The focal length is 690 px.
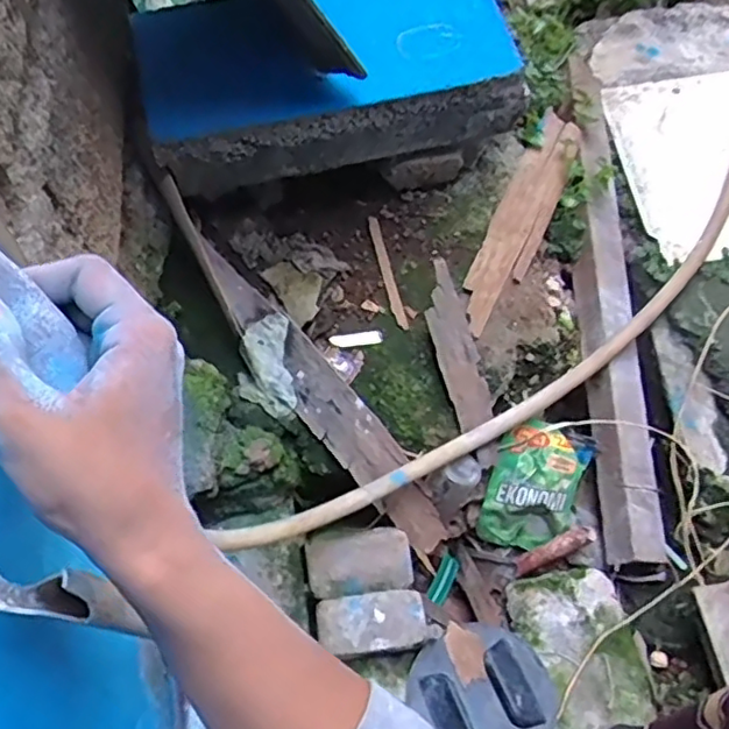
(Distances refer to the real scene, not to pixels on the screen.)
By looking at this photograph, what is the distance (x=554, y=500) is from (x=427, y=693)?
24.1 cm

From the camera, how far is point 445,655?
2.198 feet

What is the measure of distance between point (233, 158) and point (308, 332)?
196mm

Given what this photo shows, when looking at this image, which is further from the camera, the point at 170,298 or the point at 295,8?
the point at 170,298

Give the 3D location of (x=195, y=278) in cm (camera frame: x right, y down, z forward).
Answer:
(-18.2, -9.2, 74.6)

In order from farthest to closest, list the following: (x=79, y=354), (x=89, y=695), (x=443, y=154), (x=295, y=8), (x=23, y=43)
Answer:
(x=443, y=154) → (x=295, y=8) → (x=23, y=43) → (x=89, y=695) → (x=79, y=354)

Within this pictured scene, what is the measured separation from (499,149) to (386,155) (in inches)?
6.57

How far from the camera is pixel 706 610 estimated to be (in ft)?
2.051

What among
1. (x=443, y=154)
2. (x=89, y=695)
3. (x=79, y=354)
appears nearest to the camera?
(x=79, y=354)

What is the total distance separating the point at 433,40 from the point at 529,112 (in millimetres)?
176

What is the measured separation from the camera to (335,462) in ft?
2.370

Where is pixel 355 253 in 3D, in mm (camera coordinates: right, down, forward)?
(-10, -129, 805)

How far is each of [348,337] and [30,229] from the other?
38.2cm

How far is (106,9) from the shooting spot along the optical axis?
26.54 inches

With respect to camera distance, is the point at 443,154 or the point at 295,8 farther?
the point at 443,154

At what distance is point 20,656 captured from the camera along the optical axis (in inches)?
12.17

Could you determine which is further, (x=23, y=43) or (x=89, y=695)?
(x=23, y=43)

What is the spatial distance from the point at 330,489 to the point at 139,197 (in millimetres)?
365

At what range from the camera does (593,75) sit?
36.93 inches

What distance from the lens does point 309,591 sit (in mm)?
694

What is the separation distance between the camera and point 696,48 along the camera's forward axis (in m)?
0.990

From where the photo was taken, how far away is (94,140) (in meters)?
0.594

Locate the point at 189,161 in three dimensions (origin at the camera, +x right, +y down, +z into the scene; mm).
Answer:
(-176, -204, 696)
